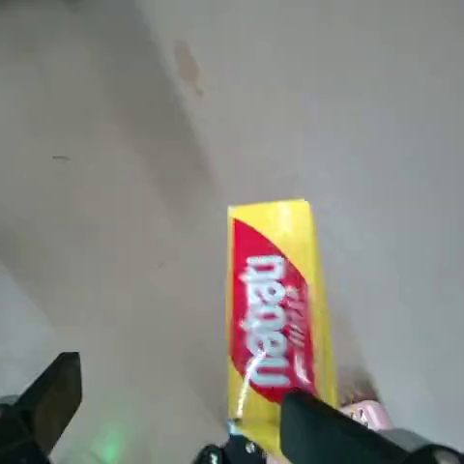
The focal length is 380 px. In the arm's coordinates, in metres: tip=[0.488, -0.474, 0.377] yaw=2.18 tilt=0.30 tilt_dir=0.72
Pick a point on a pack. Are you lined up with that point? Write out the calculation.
Pack: at (275, 309)
Where the gripper would land: (201, 157)
Error right in the image ≈ 0.035 m
Error up in the image ≈ 0.018 m (measured parallel to the ground, though from here the point appears below the landing spot)
Image right, in the arm's axes = (cos(yaw), sin(yaw)) = (cos(2.18), sin(2.18)) = (-0.572, 0.820)
Image up, in the arm's axes = (-sin(yaw), cos(yaw)) = (-0.820, -0.572)
Move = error right × image right + error up × image up = 0.035 × (-0.572, 0.820) + 0.018 × (-0.820, -0.572) = (-0.035, 0.018) m
Goal = tip + move = (0.488, -0.474) + (-0.035, 0.018) = (0.453, -0.456) m
Distance to move = √((-0.035)² + 0.018²) = 0.039 m
Lined up (within 0.02 m)? 0.039 ≥ 0.02, so no
